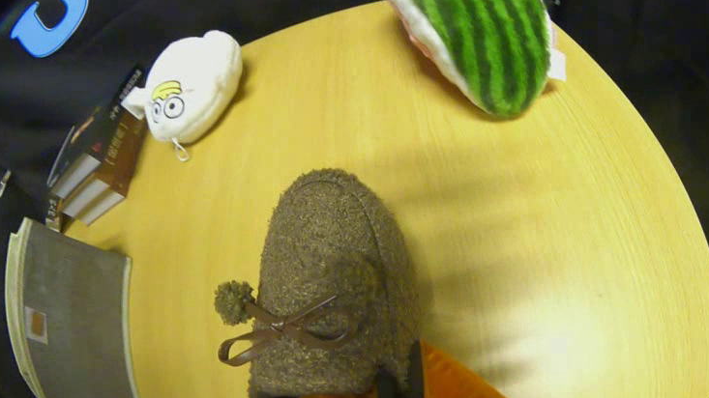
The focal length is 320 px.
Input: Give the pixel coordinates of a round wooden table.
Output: (590, 245)
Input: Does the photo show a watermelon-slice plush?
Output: yes
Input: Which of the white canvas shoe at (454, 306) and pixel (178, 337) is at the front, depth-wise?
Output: I don't see a white canvas shoe.
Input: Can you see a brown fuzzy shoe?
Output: yes
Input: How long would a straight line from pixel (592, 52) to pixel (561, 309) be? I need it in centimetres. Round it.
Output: 77 centimeters
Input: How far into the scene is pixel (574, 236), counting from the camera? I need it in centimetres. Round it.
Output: 19 centimeters
